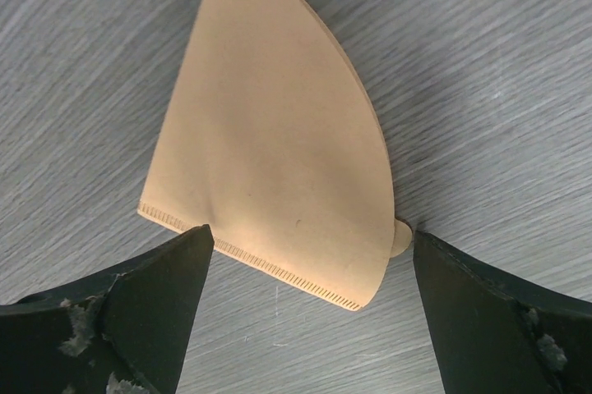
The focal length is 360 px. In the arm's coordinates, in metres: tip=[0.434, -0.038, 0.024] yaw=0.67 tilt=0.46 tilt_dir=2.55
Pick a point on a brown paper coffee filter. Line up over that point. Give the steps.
Brown paper coffee filter: at (280, 139)
Spot straight below the gripper: (313, 229)
Offset right in the image ≈ -0.013 m
Offset up in the image ≈ 0.040 m
Image right, in the arm's axes = (cos(yaw), sin(yaw)) = (cos(0.67), sin(0.67)) = (0.784, 0.621)
Image up, in the arm's axes = (-sin(yaw), cos(yaw)) = (-0.621, 0.784)
Move = offset right × image right + offset up × image up = -0.013 × (0.784, 0.621) + 0.040 × (-0.621, 0.784) = (-0.035, 0.023) m
New position = tip + move = (0.434, -0.038) + (-0.035, 0.023) = (0.399, -0.015) m
Distance to move = √((-0.035)² + 0.023²) = 0.042 m
Lined up before moving (within 0.02 m)? 0.042 ≥ 0.02, so no
